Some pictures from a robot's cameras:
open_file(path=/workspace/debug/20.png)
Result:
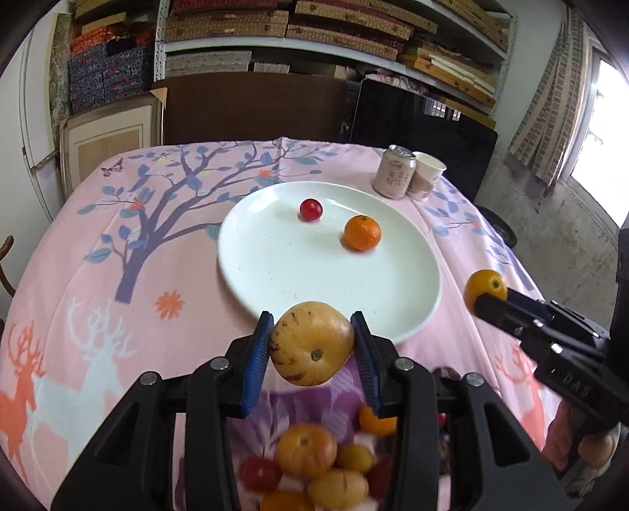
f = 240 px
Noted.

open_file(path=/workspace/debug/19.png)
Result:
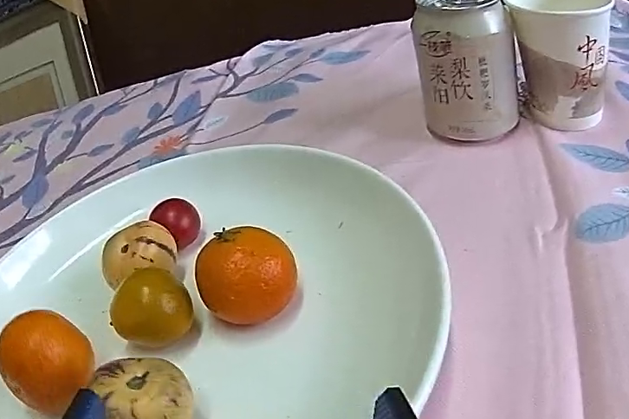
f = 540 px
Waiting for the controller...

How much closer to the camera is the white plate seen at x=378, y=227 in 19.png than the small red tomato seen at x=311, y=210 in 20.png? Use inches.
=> 2.7
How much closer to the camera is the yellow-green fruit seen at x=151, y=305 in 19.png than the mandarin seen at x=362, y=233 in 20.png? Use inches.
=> 1.8
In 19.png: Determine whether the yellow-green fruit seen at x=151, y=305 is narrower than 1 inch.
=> no
